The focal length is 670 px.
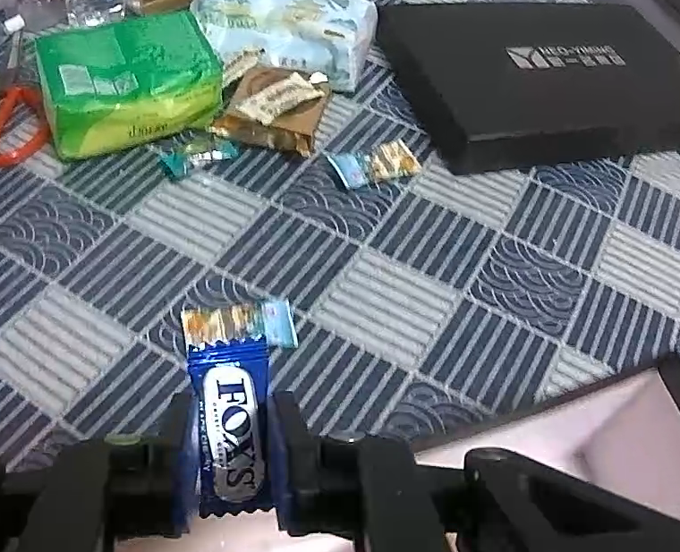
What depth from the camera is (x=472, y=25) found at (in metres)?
0.585

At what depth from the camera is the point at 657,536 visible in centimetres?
6.9

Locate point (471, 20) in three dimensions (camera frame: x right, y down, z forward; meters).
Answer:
(0.130, -0.238, 0.593)

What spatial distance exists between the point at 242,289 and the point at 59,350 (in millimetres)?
121

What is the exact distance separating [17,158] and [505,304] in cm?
37.4

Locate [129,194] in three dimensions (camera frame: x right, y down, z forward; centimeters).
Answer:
(-15.1, -5.9, 46.2)

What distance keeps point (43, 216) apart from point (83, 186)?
0.129 feet

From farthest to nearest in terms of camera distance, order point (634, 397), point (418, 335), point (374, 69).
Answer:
point (374, 69) > point (418, 335) > point (634, 397)

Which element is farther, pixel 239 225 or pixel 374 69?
pixel 374 69

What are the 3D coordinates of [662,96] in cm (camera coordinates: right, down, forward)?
(30.7, -16.1, 55.7)

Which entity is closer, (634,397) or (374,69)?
(634,397)

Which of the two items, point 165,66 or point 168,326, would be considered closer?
point 168,326

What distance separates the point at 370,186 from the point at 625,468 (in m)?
0.271

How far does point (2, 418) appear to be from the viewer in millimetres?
343

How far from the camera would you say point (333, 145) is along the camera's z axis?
20.28 inches

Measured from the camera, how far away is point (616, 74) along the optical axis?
22.33 inches

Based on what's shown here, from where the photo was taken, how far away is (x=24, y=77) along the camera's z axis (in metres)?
0.527

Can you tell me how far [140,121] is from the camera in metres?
0.459

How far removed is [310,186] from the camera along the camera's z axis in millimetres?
486

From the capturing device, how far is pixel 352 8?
0.542 m

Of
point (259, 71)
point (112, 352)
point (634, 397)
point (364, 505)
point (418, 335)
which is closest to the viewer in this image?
point (364, 505)

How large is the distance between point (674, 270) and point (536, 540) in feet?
1.543

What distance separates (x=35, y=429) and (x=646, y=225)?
46.6 centimetres
